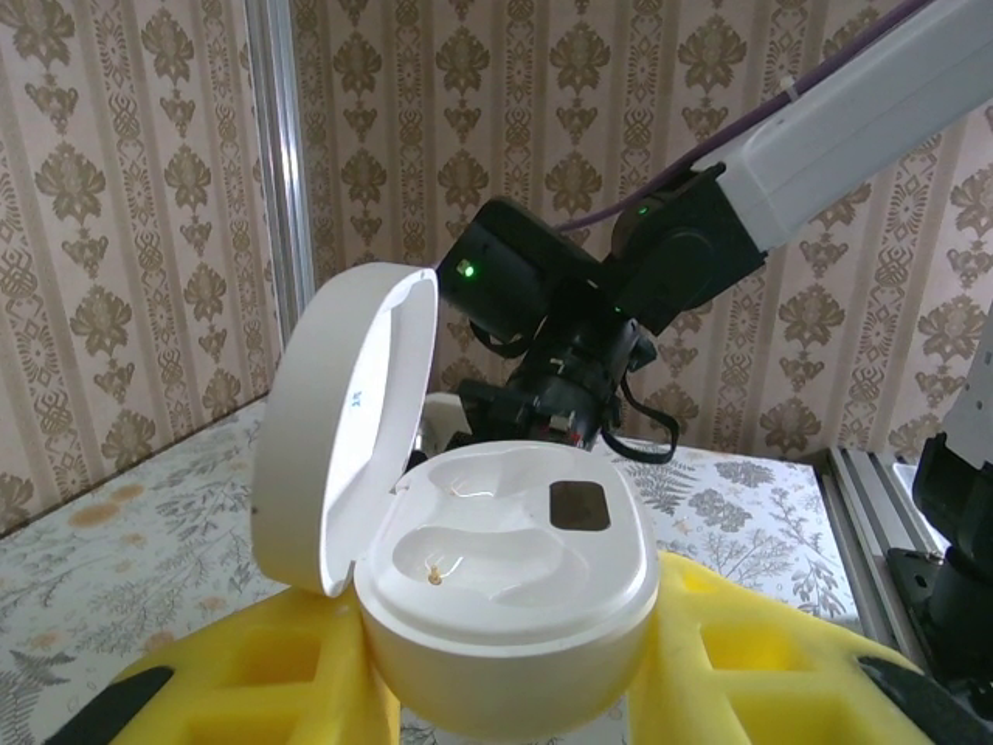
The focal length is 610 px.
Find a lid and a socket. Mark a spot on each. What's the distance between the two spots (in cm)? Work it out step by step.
Lid: at (334, 419), depth: about 6.5 cm
Socket: at (450, 556), depth: about 7.7 cm
Gap across the image: about 2.2 cm
Depth gap = 7.7 - 6.5 = 1.2 cm
Total distance = sqrt(gap across the image^2 + depth gap^2) = sqrt(2.2^2 + 1.2^2) = 2.5 cm
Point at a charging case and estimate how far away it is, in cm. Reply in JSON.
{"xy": [512, 582], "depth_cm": 7.2}
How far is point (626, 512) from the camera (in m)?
0.085
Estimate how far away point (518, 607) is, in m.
0.066
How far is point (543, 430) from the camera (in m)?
0.280
